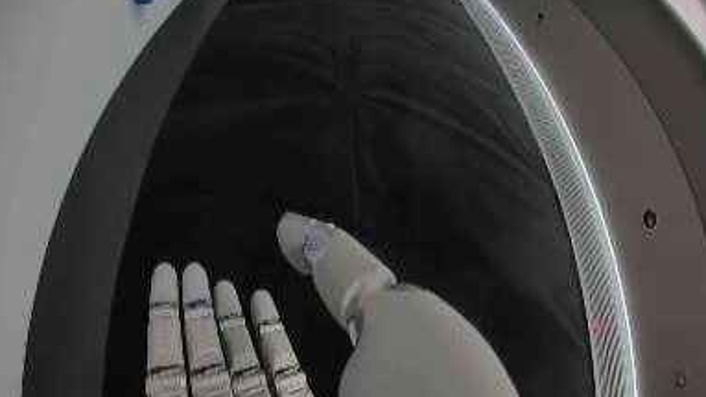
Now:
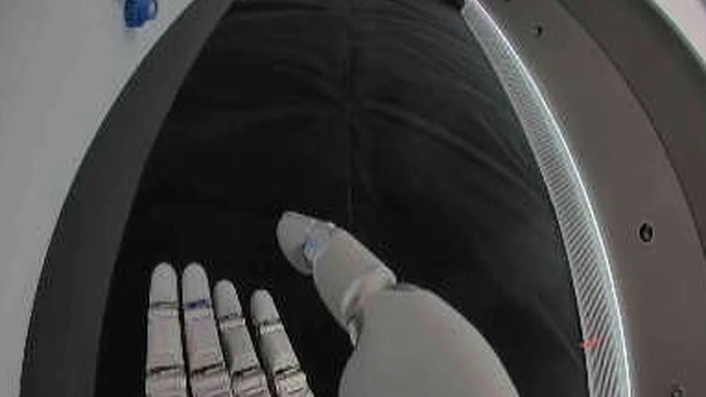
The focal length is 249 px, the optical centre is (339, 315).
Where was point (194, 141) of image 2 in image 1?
[195, 133]
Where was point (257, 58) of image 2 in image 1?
[256, 49]
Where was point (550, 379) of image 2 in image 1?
[555, 365]
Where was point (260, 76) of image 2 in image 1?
[260, 67]
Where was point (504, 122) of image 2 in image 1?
[505, 109]
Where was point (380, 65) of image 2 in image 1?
[380, 53]
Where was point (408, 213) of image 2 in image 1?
[412, 200]
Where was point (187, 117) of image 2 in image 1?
[187, 110]
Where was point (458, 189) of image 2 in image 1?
[461, 176]
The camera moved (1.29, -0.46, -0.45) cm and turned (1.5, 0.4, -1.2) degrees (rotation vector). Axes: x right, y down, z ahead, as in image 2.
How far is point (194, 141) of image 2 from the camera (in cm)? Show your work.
In image 1: (195, 133)
Lens distortion: too large to triangulate
Depth by eye ≈ 59.0 cm
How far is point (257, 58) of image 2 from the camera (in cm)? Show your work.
In image 1: (256, 49)
Lens distortion: too large to triangulate
Depth by eye ≈ 71.7 cm
